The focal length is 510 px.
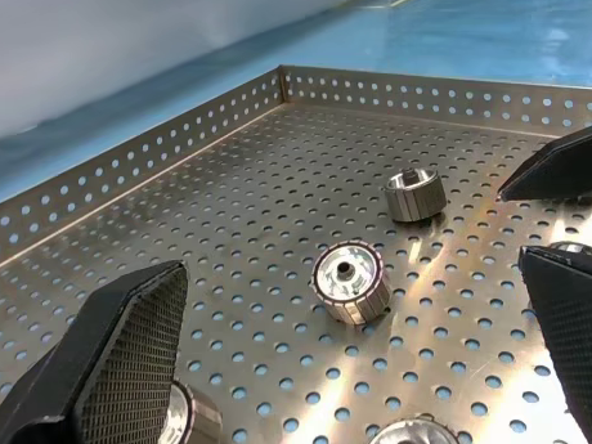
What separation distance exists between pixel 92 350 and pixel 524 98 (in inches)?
15.19

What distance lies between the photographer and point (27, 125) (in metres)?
0.556

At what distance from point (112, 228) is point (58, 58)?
0.309m

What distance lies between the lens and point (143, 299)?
8.4cm

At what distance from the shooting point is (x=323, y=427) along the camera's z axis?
0.207 metres

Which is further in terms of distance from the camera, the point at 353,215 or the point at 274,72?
the point at 274,72

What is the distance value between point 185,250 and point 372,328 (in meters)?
0.135

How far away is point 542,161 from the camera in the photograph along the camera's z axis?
0.244 m

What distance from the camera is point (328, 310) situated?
251 millimetres

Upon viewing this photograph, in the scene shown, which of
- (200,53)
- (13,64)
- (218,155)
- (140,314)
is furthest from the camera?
(200,53)

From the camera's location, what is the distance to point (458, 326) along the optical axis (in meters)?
0.238

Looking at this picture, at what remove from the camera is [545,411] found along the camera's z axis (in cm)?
19.8

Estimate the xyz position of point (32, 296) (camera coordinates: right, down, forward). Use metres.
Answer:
(-0.158, 0.045, 0.309)

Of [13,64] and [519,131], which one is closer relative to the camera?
[519,131]

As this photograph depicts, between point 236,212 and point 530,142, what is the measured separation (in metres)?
0.224

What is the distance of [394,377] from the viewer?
22.1cm

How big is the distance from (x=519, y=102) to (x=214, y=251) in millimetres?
256

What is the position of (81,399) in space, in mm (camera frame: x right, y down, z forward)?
(-27, 22, 64)

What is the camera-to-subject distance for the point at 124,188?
403mm

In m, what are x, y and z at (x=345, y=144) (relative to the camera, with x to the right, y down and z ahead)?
(0.041, -0.063, 0.412)

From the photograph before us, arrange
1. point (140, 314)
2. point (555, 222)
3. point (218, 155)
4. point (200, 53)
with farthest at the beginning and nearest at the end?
point (200, 53), point (218, 155), point (555, 222), point (140, 314)

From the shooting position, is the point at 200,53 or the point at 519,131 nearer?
the point at 519,131

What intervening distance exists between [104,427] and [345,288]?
0.182 metres
